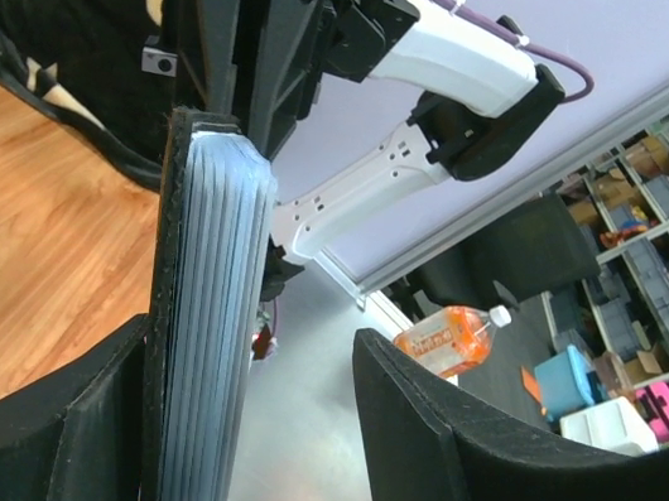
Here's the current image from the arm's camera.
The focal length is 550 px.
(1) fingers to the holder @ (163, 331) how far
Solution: roughly 2 in
